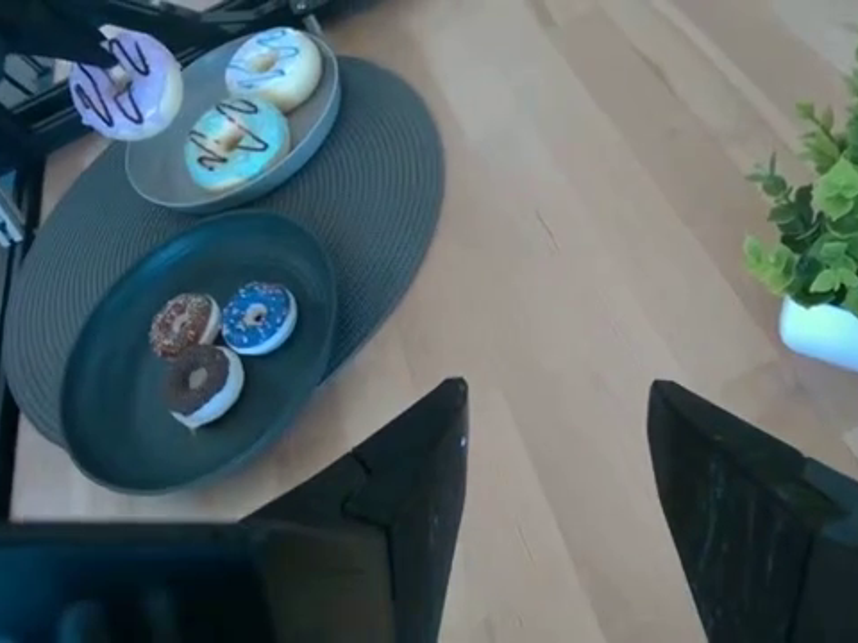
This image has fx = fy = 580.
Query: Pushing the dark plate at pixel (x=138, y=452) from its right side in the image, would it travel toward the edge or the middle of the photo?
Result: the edge
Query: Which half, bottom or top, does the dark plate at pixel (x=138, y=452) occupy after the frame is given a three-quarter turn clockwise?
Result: bottom
